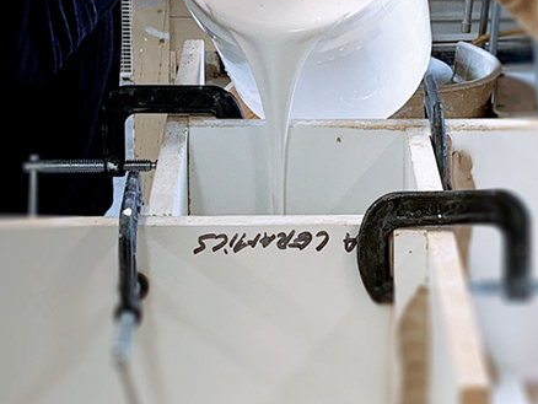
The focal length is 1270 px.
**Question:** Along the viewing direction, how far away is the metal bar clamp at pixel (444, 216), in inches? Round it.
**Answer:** 44 in

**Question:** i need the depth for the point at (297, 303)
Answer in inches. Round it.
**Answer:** 48 in

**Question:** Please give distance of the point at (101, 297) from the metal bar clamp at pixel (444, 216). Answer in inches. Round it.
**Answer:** 12 in

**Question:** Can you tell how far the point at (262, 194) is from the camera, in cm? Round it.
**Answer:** 145 cm

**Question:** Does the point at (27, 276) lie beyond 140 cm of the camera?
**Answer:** no

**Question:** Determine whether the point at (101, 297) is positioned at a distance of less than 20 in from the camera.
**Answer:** no

